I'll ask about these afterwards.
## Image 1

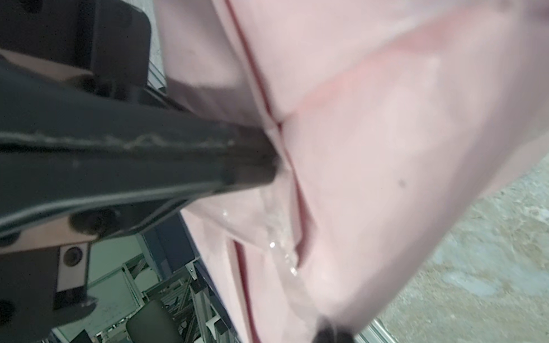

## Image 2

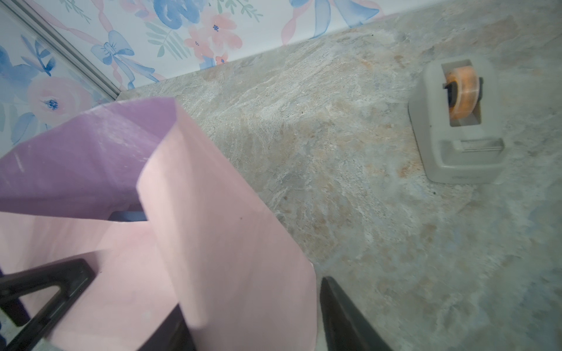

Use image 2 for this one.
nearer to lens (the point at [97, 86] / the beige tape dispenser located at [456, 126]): beige tape dispenser located at [456, 126]
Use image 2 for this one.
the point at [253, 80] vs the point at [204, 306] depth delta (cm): 34
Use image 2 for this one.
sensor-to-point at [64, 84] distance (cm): 56
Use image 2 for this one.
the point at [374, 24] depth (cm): 35
